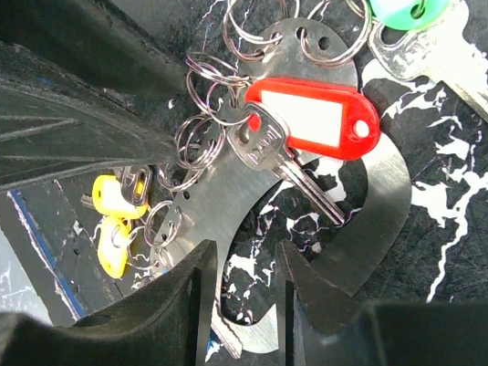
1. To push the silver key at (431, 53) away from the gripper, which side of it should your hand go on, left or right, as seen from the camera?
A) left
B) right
A
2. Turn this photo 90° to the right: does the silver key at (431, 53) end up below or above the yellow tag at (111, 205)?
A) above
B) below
B
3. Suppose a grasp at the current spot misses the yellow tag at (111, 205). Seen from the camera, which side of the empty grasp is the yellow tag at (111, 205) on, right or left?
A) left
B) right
A
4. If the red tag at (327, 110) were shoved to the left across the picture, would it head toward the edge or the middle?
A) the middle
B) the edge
A
